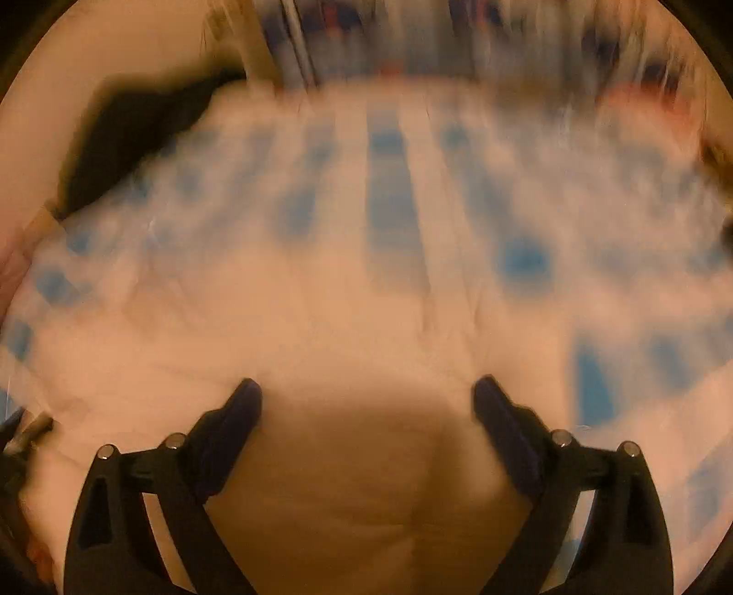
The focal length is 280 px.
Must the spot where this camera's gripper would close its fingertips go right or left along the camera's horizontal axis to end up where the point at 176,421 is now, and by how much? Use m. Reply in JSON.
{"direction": "left", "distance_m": 0.128}

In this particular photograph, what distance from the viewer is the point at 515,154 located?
0.31m

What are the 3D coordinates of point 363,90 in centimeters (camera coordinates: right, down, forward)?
(-0.9, -63.2, 64.8)

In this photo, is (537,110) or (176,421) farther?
(537,110)

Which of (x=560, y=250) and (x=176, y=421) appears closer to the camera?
(x=176, y=421)

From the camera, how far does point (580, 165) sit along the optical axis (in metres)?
0.28

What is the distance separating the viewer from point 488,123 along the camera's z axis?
376mm

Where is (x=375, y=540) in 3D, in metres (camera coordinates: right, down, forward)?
(0.004, 0.101, 0.090)

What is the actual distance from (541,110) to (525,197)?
341 millimetres

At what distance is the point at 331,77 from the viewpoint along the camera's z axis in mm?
594

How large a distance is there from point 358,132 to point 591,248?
0.43 metres

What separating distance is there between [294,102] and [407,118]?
1.301 ft

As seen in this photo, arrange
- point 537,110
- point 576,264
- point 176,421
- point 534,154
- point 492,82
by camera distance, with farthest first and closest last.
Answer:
point 492,82 > point 537,110 > point 534,154 > point 576,264 > point 176,421

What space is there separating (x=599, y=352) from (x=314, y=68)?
0.86 meters

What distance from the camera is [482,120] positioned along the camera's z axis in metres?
0.39

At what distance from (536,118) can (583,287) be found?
419mm

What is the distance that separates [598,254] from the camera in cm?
18.0

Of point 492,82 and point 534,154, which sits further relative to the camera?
point 492,82

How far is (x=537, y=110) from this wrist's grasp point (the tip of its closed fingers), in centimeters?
59.0

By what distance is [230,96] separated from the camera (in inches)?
21.36

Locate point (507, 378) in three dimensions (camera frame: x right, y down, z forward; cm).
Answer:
(7.5, 3.8, 13.3)

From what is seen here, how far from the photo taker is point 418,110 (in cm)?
44.8

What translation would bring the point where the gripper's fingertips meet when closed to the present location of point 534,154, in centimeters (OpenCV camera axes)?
(23.9, -25.4, 17.8)

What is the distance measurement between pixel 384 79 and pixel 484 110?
39.4 centimetres

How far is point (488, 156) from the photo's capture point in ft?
1.07

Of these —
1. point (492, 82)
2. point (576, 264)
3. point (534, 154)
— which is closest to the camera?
point (576, 264)
